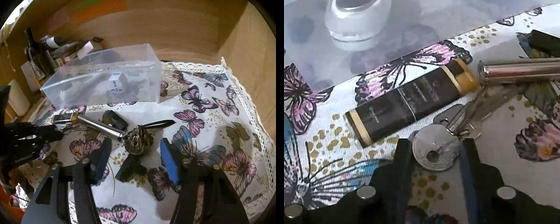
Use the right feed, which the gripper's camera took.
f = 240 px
Prompt: Of the chrome cylinder at x=540, y=69 and the butterfly tablecloth at x=286, y=170, which one is farther from the camera?
Response: The chrome cylinder

Prompt: Of the black-and-gold tube at x=411, y=103 and pixel x=435, y=47, which one is farther from the camera?
Response: Pixel x=435, y=47

Prompt: Of pixel x=304, y=129 and the round white case at x=358, y=8, which one is farther from the camera?
Response: Pixel x=304, y=129

Prompt: Of pixel x=435, y=141 and pixel x=477, y=17, which one is farther from the camera?
Response: Pixel x=477, y=17

Prompt: Of pixel x=298, y=199 and pixel x=489, y=78, which one is farther from the camera?
Response: Pixel x=489, y=78

Prompt: Pixel x=355, y=150 — depth?
Response: 13.0 cm

